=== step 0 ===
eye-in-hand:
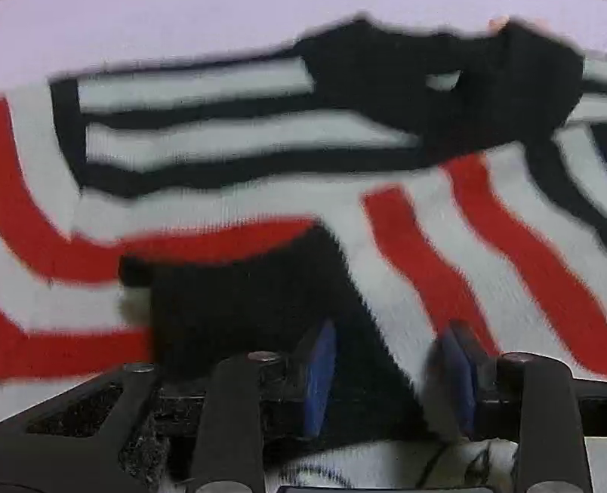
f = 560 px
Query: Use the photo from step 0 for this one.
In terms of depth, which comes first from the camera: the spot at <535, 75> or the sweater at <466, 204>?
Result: The sweater at <466, 204>
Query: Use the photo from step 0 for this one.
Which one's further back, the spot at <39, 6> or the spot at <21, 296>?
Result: The spot at <39, 6>
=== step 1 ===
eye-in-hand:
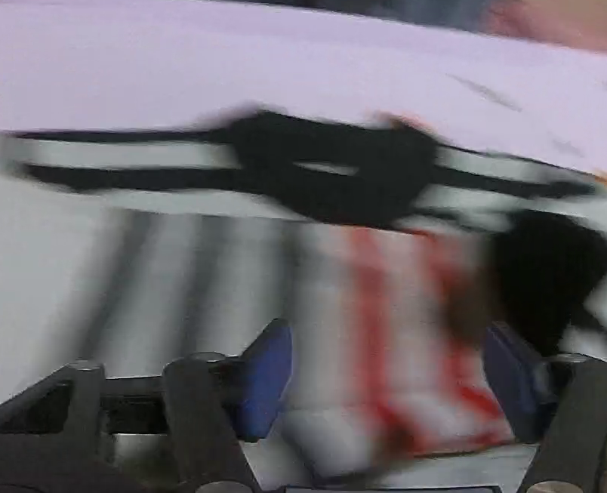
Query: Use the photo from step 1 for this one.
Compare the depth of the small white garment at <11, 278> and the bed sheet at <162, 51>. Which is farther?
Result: The bed sheet
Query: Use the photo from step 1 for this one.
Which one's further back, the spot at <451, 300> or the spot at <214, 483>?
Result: The spot at <451, 300>
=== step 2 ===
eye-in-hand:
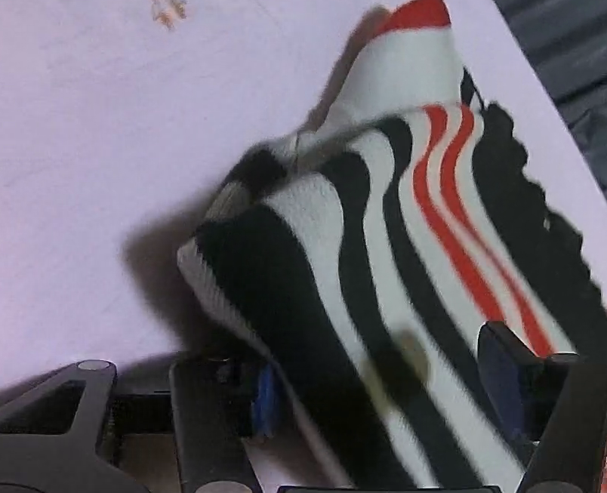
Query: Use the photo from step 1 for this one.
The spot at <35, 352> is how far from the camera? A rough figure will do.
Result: Roughly 20cm
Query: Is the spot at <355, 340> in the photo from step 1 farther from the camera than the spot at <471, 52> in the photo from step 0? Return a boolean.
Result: False
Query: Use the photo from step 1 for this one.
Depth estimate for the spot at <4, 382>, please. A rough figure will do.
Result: Roughly 19cm
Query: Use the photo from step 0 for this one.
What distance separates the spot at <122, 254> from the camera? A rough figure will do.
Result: Roughly 19cm
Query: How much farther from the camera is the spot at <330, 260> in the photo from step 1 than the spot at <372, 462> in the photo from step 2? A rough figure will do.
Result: 14cm
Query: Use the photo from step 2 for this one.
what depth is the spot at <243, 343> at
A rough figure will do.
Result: Roughly 13cm
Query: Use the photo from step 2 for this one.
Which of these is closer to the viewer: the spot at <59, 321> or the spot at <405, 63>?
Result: The spot at <59, 321>
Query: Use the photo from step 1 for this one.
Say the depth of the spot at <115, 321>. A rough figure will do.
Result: Roughly 22cm
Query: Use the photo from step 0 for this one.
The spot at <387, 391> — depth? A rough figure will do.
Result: Roughly 15cm
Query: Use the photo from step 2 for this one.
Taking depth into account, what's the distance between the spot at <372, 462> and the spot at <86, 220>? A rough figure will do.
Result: Roughly 9cm
